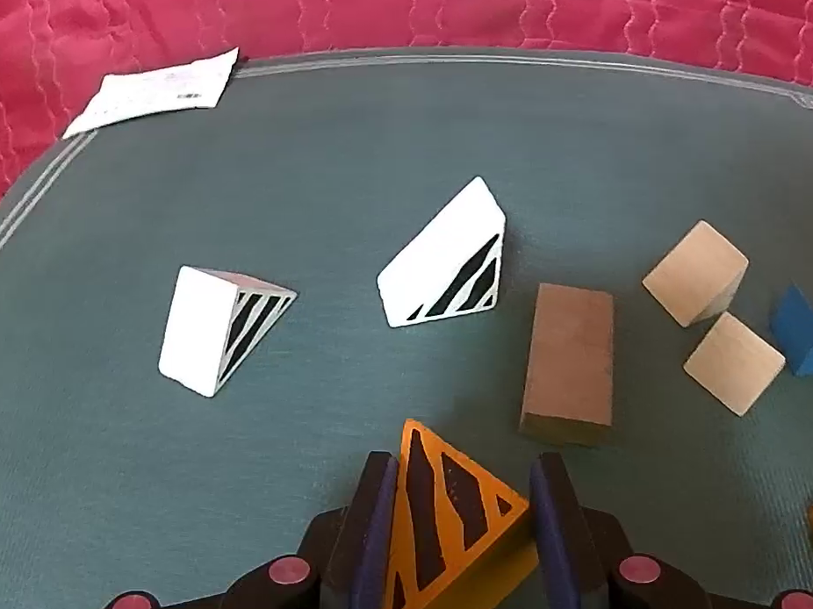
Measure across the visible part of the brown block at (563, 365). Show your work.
True span ~ 2.8 cm
Edge pixels: (527, 361), (613, 372)
Apparent span = sqrt((613 - 527)**2 + (372 - 361)**2) = 87 px
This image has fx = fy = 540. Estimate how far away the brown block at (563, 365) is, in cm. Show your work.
Distance from the camera = focal length * true span / apparent span = 540 * 2.8 / 87 = 17.4 cm
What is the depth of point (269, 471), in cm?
15.8
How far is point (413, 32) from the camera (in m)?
0.43
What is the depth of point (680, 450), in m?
0.17
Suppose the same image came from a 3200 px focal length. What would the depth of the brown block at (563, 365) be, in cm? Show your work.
Distance from the camera = focal length * true span / apparent span = 3200 * 2.8 / 87 = 103.0 cm
